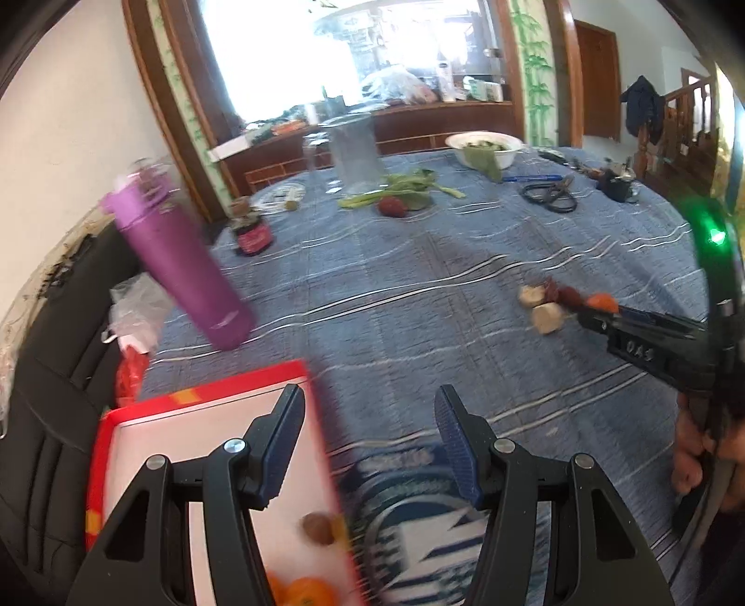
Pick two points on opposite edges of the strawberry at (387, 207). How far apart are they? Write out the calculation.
True size ≈ 4.6 cm
Opposite edges: (376, 207), (408, 207)
Size in the image = 408 - 376 = 32 px
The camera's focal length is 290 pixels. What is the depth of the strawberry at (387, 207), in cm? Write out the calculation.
Depth = focal length * true size / size in the image = 290 * 4.6 / 32 = 41.7 cm
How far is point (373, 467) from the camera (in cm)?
17.0
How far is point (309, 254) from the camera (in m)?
0.381
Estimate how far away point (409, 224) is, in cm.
36.8
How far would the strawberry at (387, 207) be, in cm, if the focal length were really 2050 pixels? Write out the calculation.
Depth = focal length * true size / size in the image = 2050 * 4.6 / 32 = 294.7 cm
